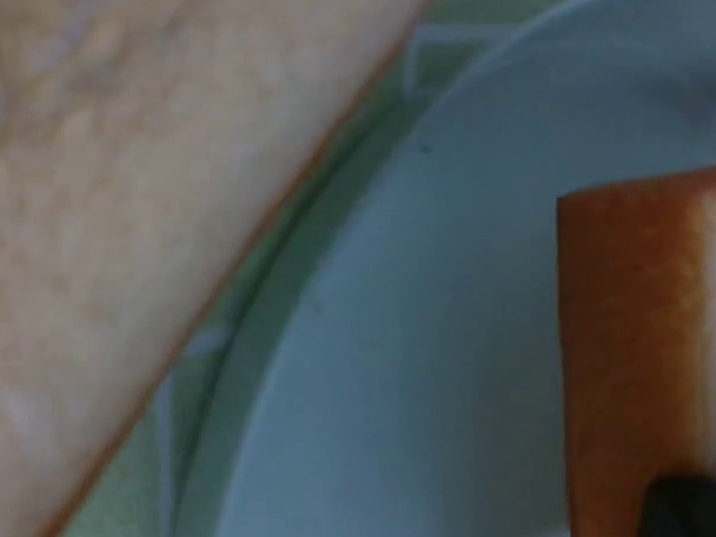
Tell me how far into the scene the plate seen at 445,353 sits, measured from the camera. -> ~18.2cm.
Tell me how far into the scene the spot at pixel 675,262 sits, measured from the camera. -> ~11.4cm.
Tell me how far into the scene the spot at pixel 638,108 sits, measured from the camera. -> ~20.7cm.
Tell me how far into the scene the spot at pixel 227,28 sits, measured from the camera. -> ~8.0cm.
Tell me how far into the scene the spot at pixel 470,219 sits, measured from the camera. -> ~18.1cm.
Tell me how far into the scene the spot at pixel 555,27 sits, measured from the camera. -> ~17.3cm.
